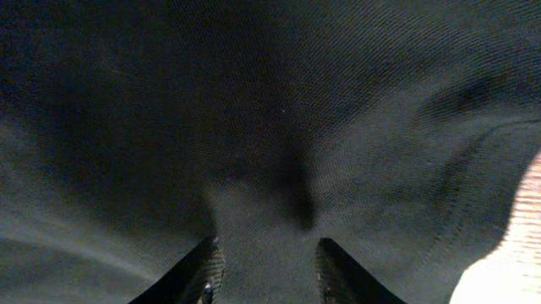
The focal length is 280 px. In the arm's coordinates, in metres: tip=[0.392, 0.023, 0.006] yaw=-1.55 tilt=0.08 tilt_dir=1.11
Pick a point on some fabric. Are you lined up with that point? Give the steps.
Fabric: pixel (273, 125)
Spot straight below the gripper: (270, 223)
Error right in the picture ≈ 0.001 m
Error up in the picture ≈ 0.041 m
Picture right, in the arm's axes = (cos(yaw), sin(yaw)) = (cos(-1.55), sin(-1.55)) = (0.021, -1.000)
Picture up, in the arm's axes = (-sin(yaw), cos(yaw)) = (1.000, 0.021)
Move = error right × picture right + error up × picture up = 0.001 × (0.021, -1.000) + 0.041 × (1.000, 0.021) = (0.041, 0.000) m
Target = tip + move = (0.392, 0.023) + (0.041, 0.000) = (0.433, 0.023) m
Length of the move = √(0.041² + 0.000²) = 0.041 m
Lined up (within 0.02 m)? 0.041 ≥ 0.02, so no
